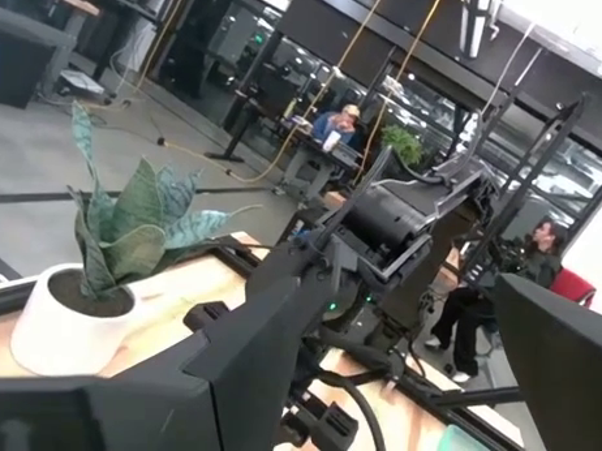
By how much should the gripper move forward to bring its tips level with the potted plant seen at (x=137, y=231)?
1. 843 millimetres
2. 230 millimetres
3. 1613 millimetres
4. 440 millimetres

2.

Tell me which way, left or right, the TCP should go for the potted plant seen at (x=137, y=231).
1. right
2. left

2.

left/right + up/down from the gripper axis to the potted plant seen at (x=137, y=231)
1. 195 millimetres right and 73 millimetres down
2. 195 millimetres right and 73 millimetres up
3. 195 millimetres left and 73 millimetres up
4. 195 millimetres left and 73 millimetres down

4.

